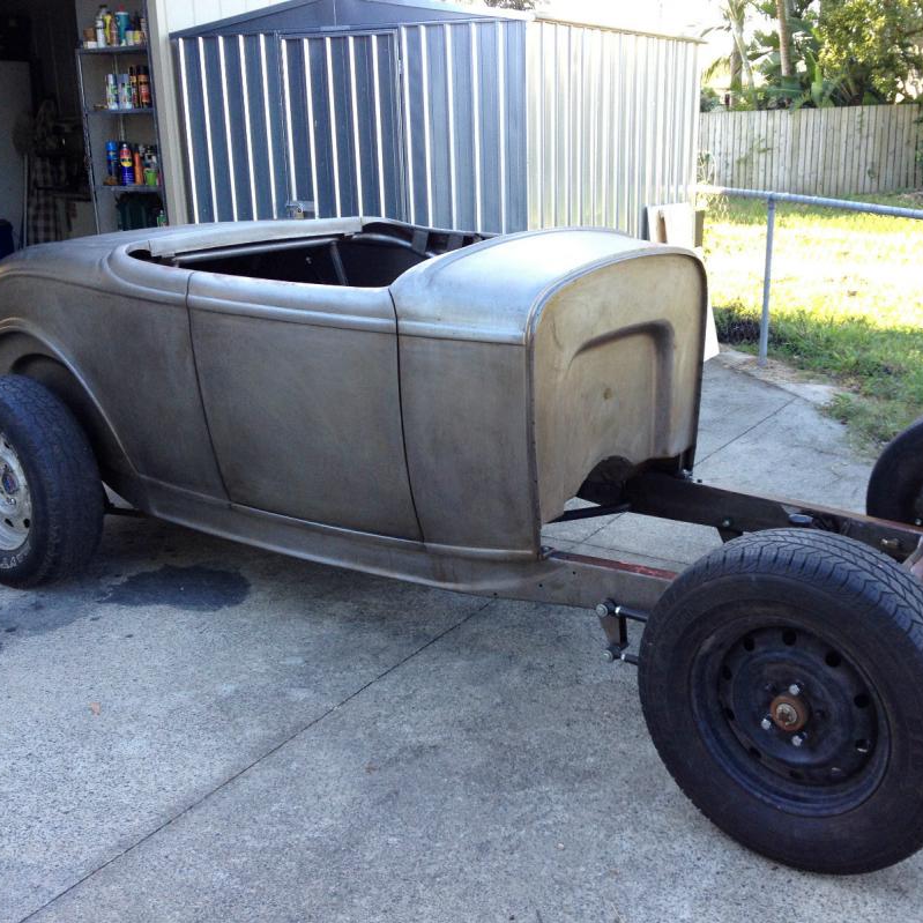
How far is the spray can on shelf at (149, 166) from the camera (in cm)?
896.1
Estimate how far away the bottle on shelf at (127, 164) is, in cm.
898.4
